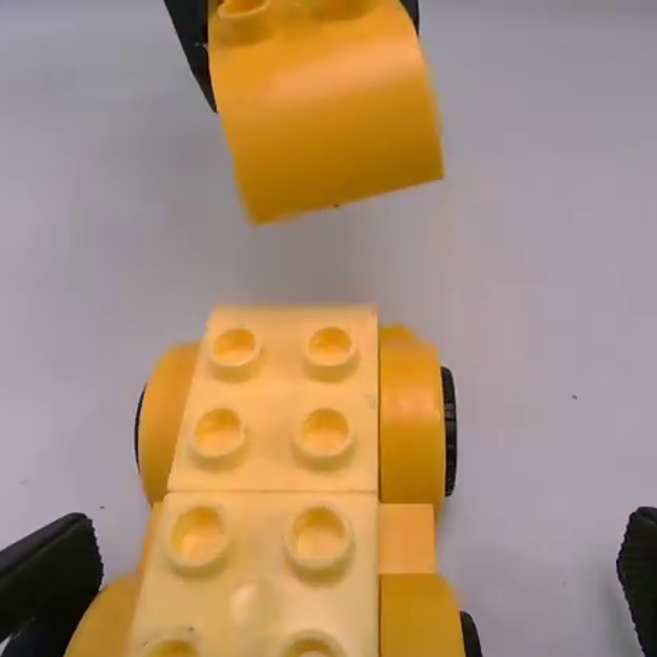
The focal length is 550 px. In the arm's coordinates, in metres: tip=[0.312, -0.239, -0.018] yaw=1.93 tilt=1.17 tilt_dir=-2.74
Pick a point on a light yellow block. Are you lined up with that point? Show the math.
Light yellow block: at (282, 407)
Spot straight below the gripper: (361, 542)
Offset right in the picture ≈ -0.011 m
Offset up in the picture ≈ 0.016 m
Picture right, in the arm's axes = (cos(yaw), sin(yaw)) = (cos(1.93), sin(1.93)) = (-0.352, 0.936)
Picture up, in the arm's axes = (-sin(yaw), cos(yaw)) = (-0.936, -0.352)
Move = offset right · picture right + offset up · picture up = -0.011 · (-0.352, 0.936) + 0.016 · (-0.936, -0.352) = (-0.011, -0.016) m
Goal = tip + move = (0.312, -0.239) + (-0.011, -0.016) = (0.301, -0.255) m
Length of the move = √((-0.011)² + (-0.016)²) = 0.019 m
Lined up (within 0.02 m)? 0.019 < 0.02, so yes
